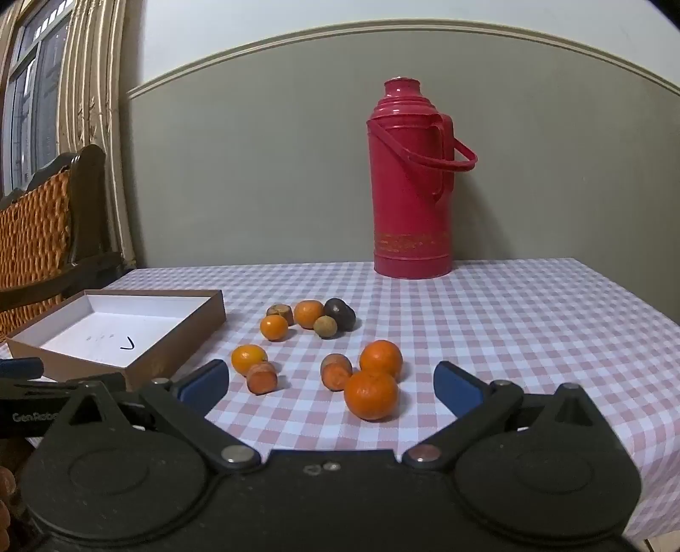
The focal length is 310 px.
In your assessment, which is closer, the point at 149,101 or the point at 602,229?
the point at 602,229

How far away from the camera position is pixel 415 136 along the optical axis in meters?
0.46

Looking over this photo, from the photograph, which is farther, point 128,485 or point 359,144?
point 359,144

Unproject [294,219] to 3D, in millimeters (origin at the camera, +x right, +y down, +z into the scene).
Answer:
(-86, -152, 702)

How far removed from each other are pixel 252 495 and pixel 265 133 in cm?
73.3

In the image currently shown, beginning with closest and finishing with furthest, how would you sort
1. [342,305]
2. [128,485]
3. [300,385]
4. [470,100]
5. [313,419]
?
[128,485]
[313,419]
[300,385]
[342,305]
[470,100]

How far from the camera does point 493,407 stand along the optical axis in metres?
0.07

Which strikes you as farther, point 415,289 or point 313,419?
point 415,289

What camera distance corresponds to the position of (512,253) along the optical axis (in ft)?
2.03

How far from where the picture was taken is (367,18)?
530 mm

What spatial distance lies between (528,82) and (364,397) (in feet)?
2.39

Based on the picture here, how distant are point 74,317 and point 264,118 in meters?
0.58

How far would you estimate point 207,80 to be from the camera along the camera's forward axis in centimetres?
63.0

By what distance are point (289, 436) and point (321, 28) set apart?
0.78 meters

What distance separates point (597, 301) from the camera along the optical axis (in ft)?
1.18

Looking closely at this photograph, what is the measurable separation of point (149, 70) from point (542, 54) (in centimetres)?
106.2

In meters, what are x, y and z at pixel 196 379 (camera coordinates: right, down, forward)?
(-0.049, 0.033, 0.103)

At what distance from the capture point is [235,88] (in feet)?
2.06

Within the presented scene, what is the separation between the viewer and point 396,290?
494 millimetres

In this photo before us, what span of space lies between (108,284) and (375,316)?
29.98 inches

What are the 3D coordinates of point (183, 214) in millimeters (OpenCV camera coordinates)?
(-391, -192, 755)

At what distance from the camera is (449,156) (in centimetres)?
44.3

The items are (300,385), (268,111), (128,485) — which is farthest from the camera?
(268,111)
